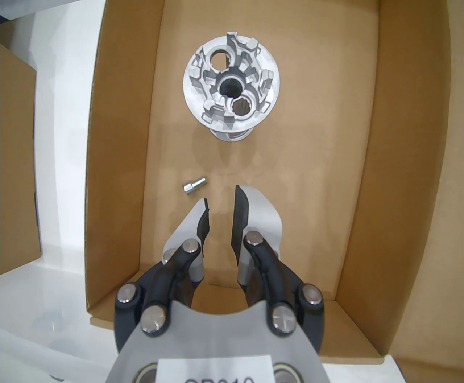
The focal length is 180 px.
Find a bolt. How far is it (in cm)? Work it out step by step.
Position in the image: (194, 186)
Edge pixels: (183, 190), (206, 179)
Span in pixels = √((206 - 183)² + (190 - 179)²) = 25 px
Actual span ≈ 2.3 cm
Distance from the camera = focal length × actual span / span in pixels = 180 × 2.3 / 25 = 16.6 cm
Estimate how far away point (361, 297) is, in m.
0.14
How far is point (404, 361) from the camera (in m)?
0.10
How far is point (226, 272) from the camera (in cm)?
17.8
